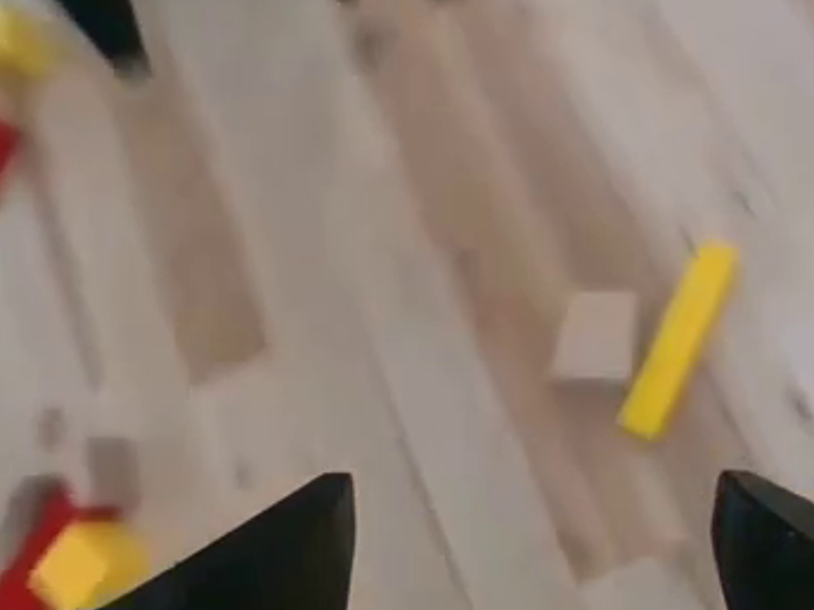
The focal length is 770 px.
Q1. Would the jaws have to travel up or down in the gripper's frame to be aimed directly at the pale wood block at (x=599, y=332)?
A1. down

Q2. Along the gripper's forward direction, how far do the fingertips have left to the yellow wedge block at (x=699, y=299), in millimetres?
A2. 174 millimetres

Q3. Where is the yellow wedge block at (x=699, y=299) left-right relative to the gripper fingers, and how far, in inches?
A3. right: 2.9 inches

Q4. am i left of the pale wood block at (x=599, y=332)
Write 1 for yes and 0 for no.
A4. 1

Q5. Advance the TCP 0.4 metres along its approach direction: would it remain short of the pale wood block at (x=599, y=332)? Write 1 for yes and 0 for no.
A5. 0

